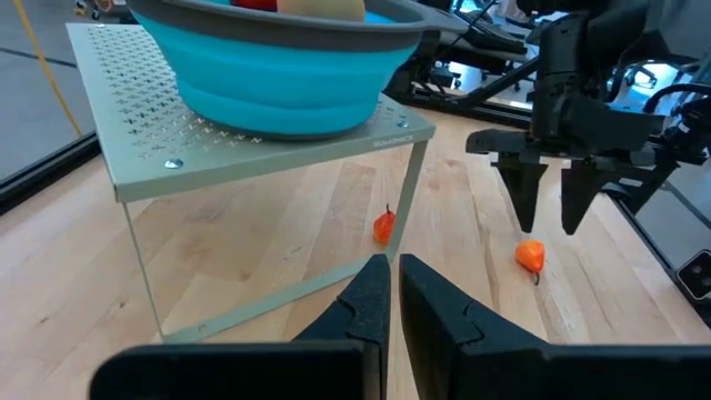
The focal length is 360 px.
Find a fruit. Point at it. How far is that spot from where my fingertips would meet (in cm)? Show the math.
Where the fingertips would meet: pixel (391, 266), depth ≈ 11.0 cm
Fruit: pixel (529, 256), depth ≈ 39.3 cm
Ahead = object depth - fingertip depth = 39.3 - 11.0 = 28.3 cm
Right of the fingertips ≈ 17.8 cm
Down from the fingertips ≈ 3.9 cm
Total distance = √(ahead² + right² + down²) = √(28.3² + 17.8² + 3.9²) = 33.7 cm
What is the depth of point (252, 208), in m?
0.41
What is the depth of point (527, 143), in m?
0.34
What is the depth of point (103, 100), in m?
0.24
